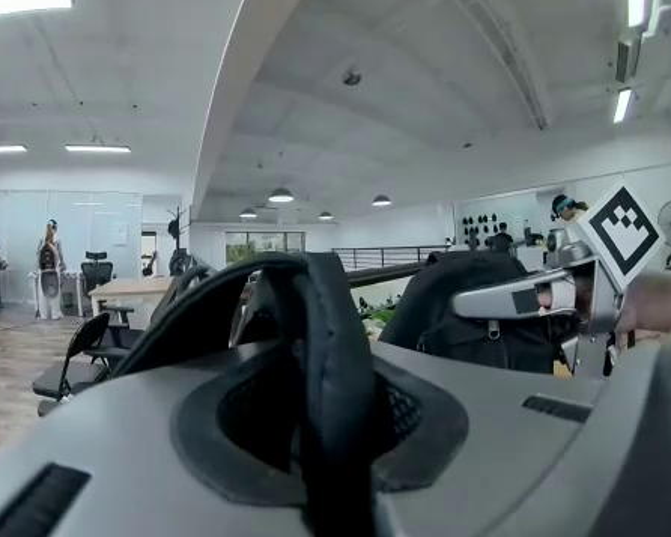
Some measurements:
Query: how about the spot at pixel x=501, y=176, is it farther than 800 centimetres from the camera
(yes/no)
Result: no
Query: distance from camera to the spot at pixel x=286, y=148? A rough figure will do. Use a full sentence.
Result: Looking through the camera, the spot at pixel x=286, y=148 is about 492 centimetres away.
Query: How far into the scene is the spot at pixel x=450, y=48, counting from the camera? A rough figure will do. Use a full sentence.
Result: The photo places the spot at pixel x=450, y=48 at a depth of 205 centimetres.
